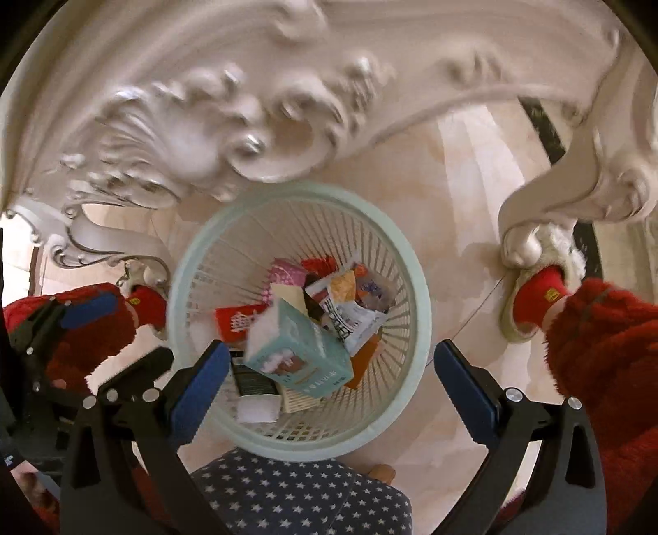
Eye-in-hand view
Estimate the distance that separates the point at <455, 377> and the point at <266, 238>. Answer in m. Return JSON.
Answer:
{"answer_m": 0.251}
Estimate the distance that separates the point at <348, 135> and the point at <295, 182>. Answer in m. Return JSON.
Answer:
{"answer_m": 0.094}
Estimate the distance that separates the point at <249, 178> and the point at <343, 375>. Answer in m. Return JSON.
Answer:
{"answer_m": 0.172}
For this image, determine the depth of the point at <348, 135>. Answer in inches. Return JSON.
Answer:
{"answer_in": 5.4}
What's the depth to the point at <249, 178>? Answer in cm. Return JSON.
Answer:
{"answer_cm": 15.9}
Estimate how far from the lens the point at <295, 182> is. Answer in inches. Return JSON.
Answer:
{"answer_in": 8.7}
